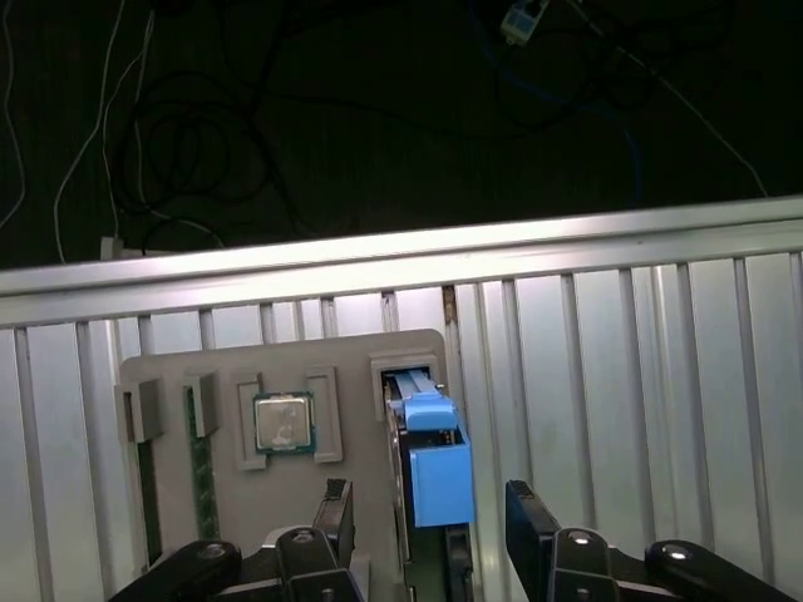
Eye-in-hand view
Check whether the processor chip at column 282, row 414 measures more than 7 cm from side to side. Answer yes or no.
no

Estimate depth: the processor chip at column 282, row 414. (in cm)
about 30.1 cm

